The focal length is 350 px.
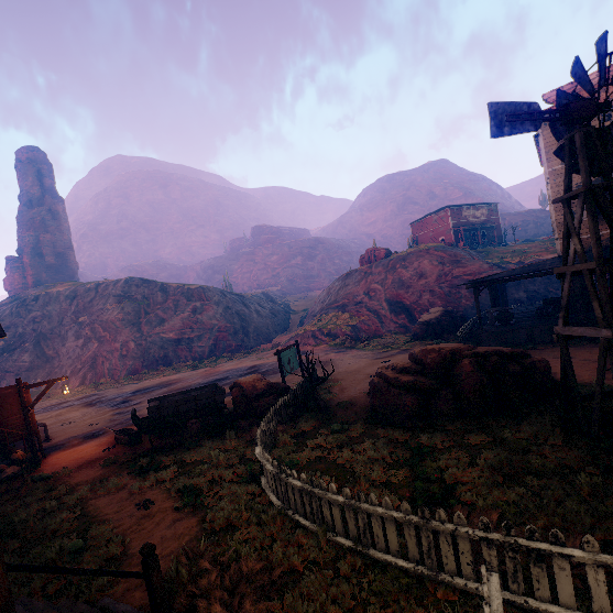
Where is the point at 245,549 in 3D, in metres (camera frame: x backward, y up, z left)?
(-5.64, -4.07, 1.01)

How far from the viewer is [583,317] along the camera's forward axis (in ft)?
56.2

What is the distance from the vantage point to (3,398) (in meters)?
12.9

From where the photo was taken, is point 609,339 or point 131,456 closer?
point 609,339

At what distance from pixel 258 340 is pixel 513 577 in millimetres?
40189

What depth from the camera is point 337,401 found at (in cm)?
1432

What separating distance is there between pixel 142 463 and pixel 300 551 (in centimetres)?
706

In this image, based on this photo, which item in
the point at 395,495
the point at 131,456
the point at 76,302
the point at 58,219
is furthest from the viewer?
the point at 58,219

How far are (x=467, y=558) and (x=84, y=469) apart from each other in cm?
1202

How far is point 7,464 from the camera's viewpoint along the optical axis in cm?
1330

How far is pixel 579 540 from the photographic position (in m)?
4.60

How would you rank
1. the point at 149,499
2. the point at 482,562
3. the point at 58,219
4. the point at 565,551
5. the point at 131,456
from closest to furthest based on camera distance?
the point at 565,551 → the point at 482,562 → the point at 149,499 → the point at 131,456 → the point at 58,219

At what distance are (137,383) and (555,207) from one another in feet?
112

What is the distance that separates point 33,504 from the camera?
9.15 m

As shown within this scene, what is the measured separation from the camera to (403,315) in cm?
3453

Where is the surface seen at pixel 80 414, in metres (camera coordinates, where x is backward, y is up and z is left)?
(-21.35, -6.87, 14.30)

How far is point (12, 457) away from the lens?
1229 centimetres

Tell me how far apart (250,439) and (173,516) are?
3.75 meters

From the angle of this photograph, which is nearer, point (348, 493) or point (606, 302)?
point (348, 493)

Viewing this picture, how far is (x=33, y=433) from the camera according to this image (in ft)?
43.9

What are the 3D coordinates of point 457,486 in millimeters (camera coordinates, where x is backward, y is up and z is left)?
(-6663, -3447, -2858)

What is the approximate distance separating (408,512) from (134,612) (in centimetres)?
407

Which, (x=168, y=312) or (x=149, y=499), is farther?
(x=168, y=312)
